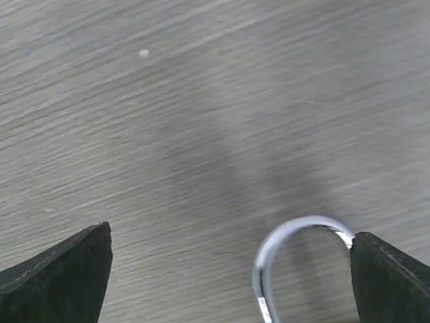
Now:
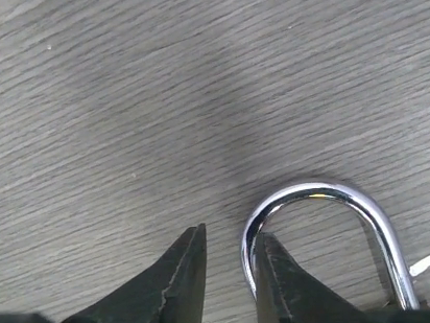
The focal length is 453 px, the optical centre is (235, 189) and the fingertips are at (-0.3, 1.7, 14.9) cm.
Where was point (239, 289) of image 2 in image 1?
[250, 302]
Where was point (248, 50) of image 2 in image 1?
[279, 115]
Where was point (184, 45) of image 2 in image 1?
[232, 108]
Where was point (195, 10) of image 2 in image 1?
[243, 85]
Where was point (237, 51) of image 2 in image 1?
[271, 115]
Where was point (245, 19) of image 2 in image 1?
[278, 94]
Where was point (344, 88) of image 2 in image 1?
[346, 147]
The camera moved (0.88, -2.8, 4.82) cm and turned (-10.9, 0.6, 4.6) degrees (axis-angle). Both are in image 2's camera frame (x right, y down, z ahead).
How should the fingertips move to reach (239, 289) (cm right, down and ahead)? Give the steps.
Match in image 1: (250, 302)
Lens distortion: small
Without the rotation = (250, 302) rotated by (10.9, -0.6, -4.6) degrees = (250, 212)
Parallax in y = 212 - 289 = -77 px
Pixels from centre = 212 - 189 = 23 px
Depth = (focal length * move down - pixels from centre * move ahead) / parallax = (453 * (-2.8) - 23 * 4.82) / (-77) = (-1268.4 - 110.86) / (-77) = -1379.26 / (-77) = 17.9 cm
Right of the camera = (x - centre x) * depth / focal length = (239 - 235) * 17.9 / 453 = 0.2 cm
Down from the camera = (y - centre y) * depth / focal length = (289 - 189) * 17.9 / 453 = 4.0 cm
From the fingertips = (right, down, depth) - fingertips = (0.2, 4.0, 17.9) - (-0.3, 1.7, 14.9) = (0.5, 2.3, 3.0) cm
If I closed now, would that point be between the fingertips? no
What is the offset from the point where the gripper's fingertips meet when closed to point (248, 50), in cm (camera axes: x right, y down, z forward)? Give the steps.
Match in image 1: (279, 115)
Lens distortion: small
Without the rotation = (279, 115) rotated by (10.9, -0.6, -4.6) degrees = (266, 19)
Parallax in y = 19 - 50 = -31 px
Pixels from centre = 19 - 189 = -170 px
Depth = (focal length * move down - pixels from centre * move ahead) / parallax = (453 * (-2.8) - (-170) * 4.82) / (-31) = (-1268.4 - (-819.4)) / (-31) = -449 / (-31) = 14.5 cm
Right of the camera = (x - centre x) * depth / focal length = (248 - 235) * 14.5 / 453 = 0.4 cm
Down from the camera = (y - centre y) * depth / focal length = (50 - 189) * 14.5 / 453 = -4.4 cm
From the fingertips = (right, down, depth) - fingertips = (0.4, -4.4, 14.5) - (-0.3, 1.7, 14.9) = (0.7, -6.1, -0.4) cm
If I closed now, would that point be between the fingertips? no
